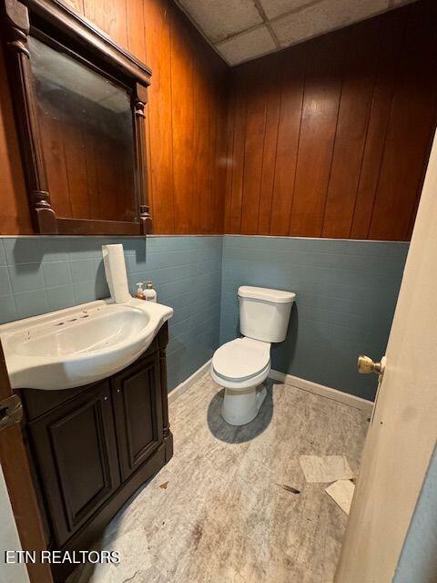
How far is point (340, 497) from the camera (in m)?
1.17
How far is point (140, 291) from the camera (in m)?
1.27
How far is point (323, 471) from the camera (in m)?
1.28
